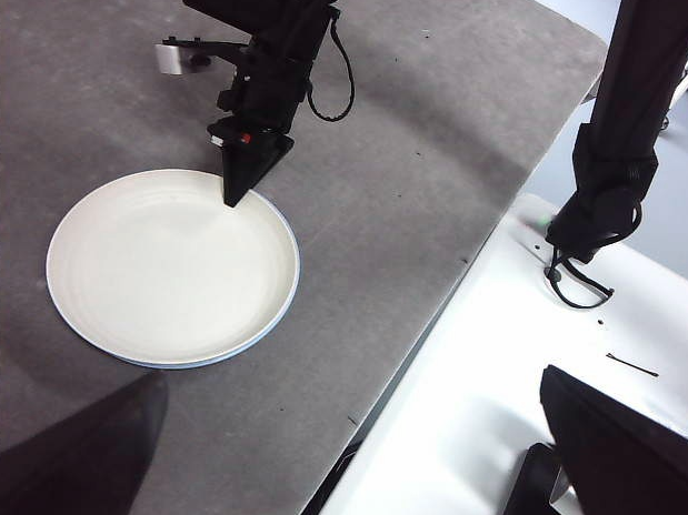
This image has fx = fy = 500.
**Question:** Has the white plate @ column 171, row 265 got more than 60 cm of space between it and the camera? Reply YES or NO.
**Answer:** NO

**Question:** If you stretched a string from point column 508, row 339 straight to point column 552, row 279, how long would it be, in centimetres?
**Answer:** Approximately 9.9 cm.

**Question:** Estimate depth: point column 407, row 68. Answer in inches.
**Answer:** Roughly 28.7 in.

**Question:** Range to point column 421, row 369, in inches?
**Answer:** I'd estimate 18.3 in.

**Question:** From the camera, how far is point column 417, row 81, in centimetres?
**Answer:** I'd estimate 71.7 cm.

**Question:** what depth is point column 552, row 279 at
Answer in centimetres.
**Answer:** Roughly 54.7 cm from the viewpoint.

